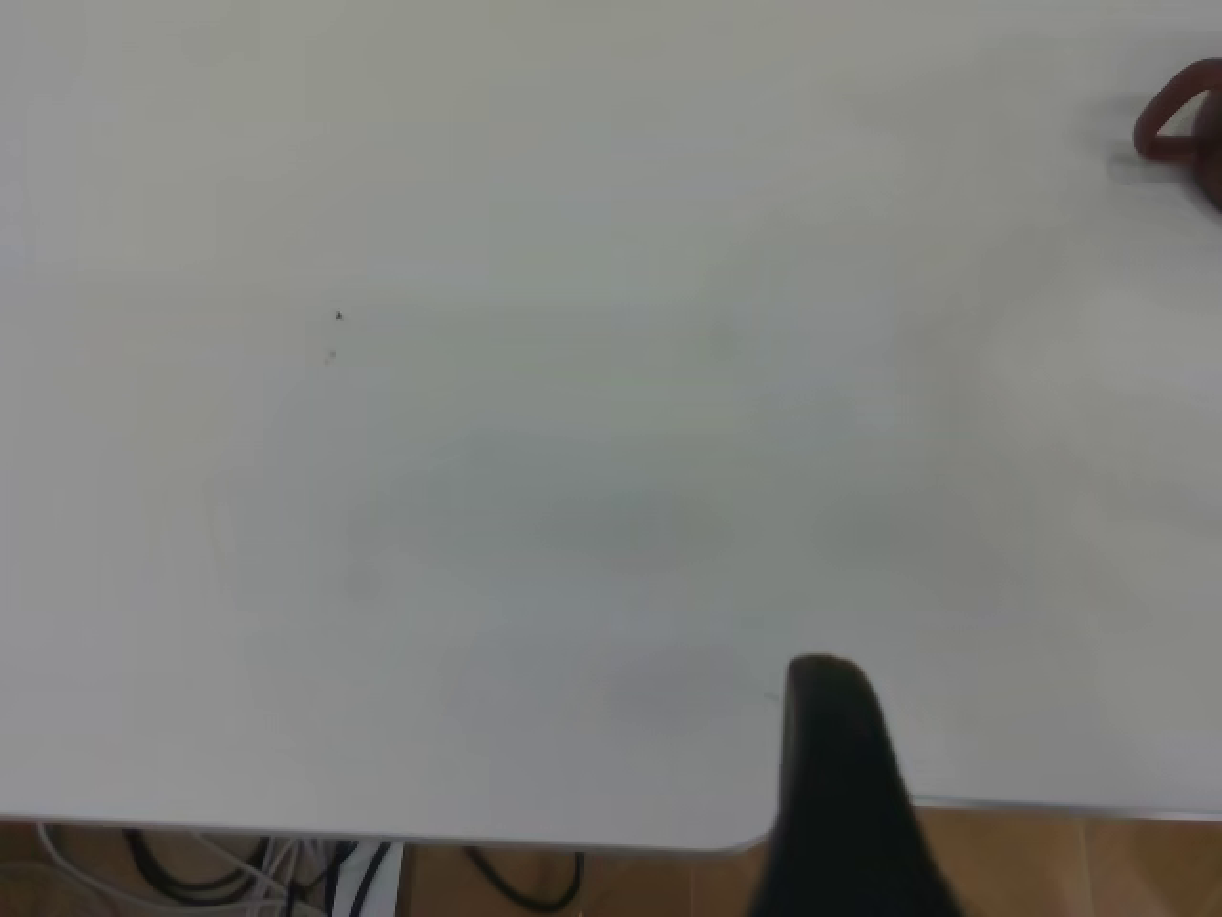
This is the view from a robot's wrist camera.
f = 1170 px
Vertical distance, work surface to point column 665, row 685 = 0.000 meters
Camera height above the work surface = 0.463 meters
